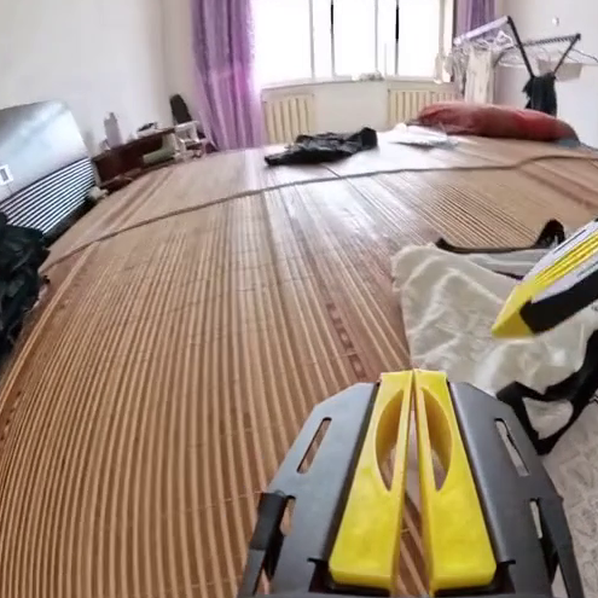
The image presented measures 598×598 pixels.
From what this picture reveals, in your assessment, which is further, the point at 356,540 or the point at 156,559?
the point at 156,559

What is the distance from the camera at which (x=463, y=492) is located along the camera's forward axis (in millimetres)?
64

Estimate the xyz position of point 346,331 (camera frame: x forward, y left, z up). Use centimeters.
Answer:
(37.2, -5.1, -3.5)

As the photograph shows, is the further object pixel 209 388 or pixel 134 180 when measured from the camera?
pixel 134 180

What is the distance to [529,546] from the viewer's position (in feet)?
0.148

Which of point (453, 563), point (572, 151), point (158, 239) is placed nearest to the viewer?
point (453, 563)

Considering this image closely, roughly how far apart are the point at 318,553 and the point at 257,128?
4.573m

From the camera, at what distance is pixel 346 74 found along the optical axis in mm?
3990

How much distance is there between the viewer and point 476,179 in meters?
0.803

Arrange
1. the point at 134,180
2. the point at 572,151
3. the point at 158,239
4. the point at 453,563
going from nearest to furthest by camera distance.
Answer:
the point at 453,563 → the point at 158,239 → the point at 572,151 → the point at 134,180

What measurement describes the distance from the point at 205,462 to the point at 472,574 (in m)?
0.262

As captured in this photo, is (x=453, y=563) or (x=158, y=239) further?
(x=158, y=239)

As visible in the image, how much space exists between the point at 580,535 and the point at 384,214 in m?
0.603

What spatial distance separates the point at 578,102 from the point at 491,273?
3.786 meters

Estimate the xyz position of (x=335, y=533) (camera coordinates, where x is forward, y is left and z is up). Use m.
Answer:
(0.063, -0.005, -0.050)

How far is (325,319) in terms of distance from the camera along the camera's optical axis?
399mm

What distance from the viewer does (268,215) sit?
0.726 m

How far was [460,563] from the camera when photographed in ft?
0.158

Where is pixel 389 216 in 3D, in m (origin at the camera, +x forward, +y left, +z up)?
(0.630, -0.163, 0.159)

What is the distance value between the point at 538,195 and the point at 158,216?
0.967 m

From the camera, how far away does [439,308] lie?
0.327 m

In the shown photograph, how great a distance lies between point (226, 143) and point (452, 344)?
4417 mm

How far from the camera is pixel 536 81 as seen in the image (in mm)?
2217
